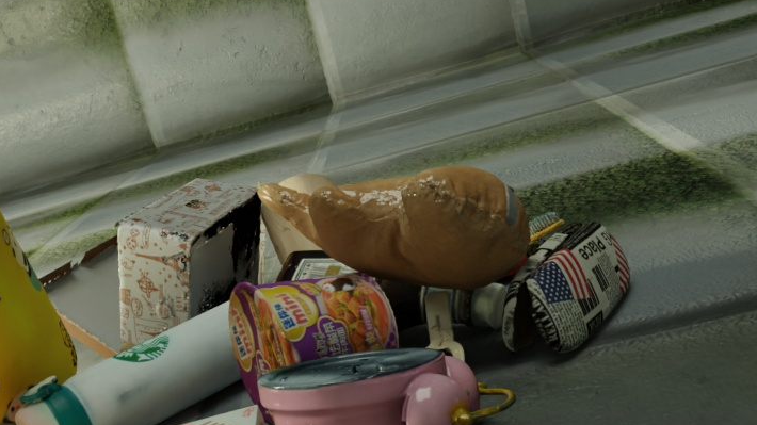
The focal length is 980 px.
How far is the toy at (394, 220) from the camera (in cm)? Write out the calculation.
Edges: (266, 210), (525, 210)
Actual span: about 19.7 cm
Span in the image = 525 - 266 = 259 px
Distance from the camera = focal length * actual span / span in the image = 980 * 19.7 / 259 = 74.5 cm
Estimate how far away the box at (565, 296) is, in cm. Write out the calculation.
Edges: (565, 225), (565, 354)
Actual span: about 9.7 cm
Span in the image = 354 - 225 = 129 px
Distance from the camera = focal length * actual span / span in the image = 980 * 9.7 / 129 = 73.7 cm
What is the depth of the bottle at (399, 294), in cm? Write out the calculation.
Edges: (276, 278), (503, 314)
Actual span: about 19.2 cm
Span in the image = sqrt((503 - 276)^2 + (314 - 278)^2) = 230 px
Distance from the camera = focal length * actual span / span in the image = 980 * 19.2 / 230 = 81.8 cm
